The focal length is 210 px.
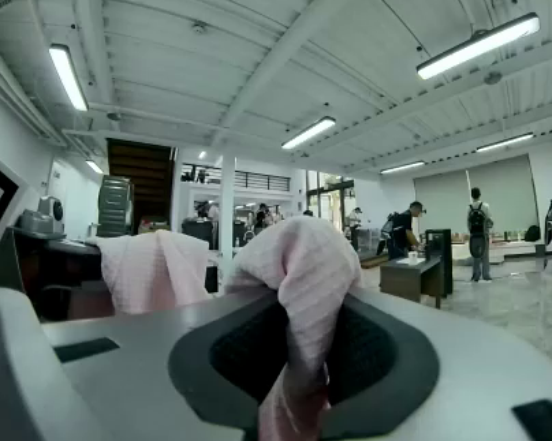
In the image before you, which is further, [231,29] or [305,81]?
[305,81]

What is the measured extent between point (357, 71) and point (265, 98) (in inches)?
50.50

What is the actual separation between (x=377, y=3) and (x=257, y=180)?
4.050 meters

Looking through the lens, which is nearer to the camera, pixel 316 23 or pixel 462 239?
pixel 316 23

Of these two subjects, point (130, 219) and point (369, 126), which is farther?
point (130, 219)

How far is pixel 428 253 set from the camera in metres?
2.054

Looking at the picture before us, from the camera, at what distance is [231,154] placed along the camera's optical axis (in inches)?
161.32

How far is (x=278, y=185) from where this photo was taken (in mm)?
4895

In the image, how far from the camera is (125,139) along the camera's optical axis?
366.5 centimetres

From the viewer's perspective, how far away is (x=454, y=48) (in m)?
0.936

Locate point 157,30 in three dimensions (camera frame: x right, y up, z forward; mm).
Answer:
(-1196, 1684, 1351)

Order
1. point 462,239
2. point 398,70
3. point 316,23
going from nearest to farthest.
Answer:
1. point 316,23
2. point 398,70
3. point 462,239

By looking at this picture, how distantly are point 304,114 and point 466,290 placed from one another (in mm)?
3845

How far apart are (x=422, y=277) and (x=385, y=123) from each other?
2277mm

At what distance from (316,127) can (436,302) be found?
2.888 metres

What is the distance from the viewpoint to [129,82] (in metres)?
2.097

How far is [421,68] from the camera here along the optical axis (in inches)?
49.03

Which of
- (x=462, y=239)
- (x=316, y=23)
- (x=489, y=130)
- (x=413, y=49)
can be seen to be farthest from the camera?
(x=462, y=239)

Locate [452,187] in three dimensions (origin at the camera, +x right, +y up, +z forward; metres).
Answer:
(4.248, 0.644, 3.900)

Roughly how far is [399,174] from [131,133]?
230.06 inches

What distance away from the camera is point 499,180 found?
305.1 cm

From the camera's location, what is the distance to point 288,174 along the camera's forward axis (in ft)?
16.323

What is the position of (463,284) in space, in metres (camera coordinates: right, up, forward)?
(3.117, -1.255, 2.706)
